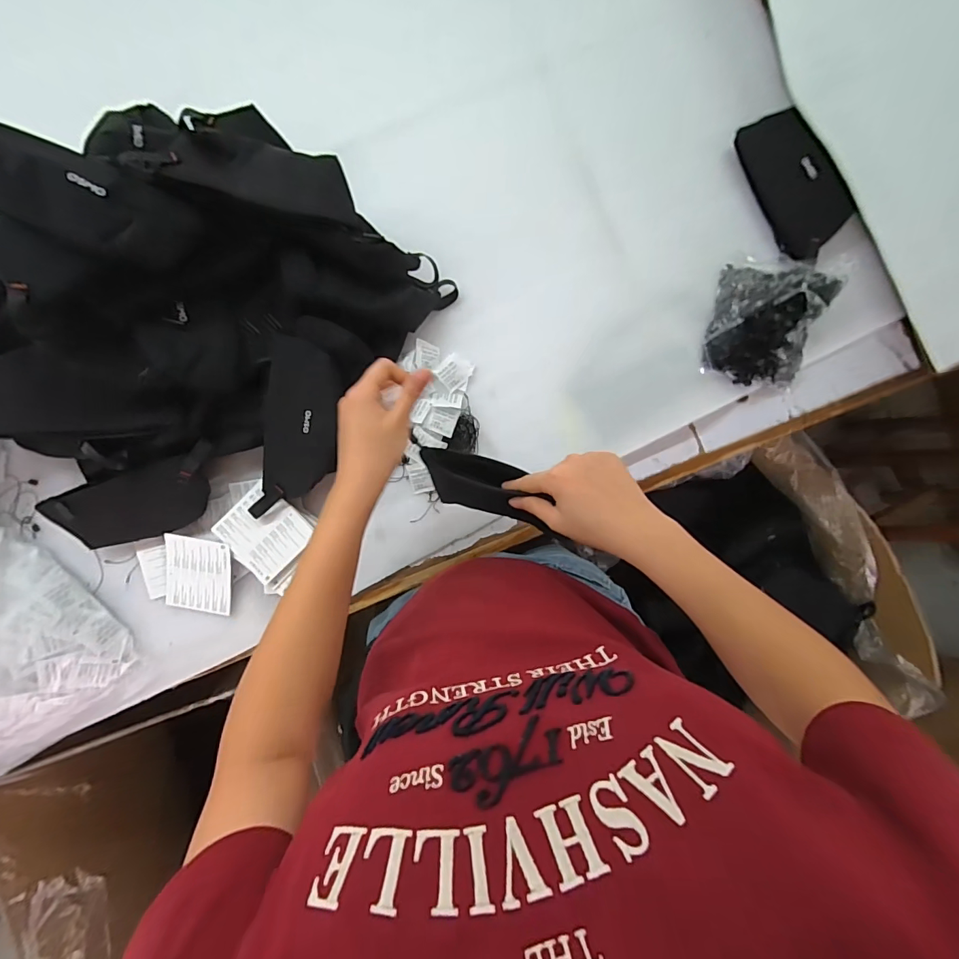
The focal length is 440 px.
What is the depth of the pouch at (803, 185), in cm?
57.2
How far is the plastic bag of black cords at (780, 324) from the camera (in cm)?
56.7
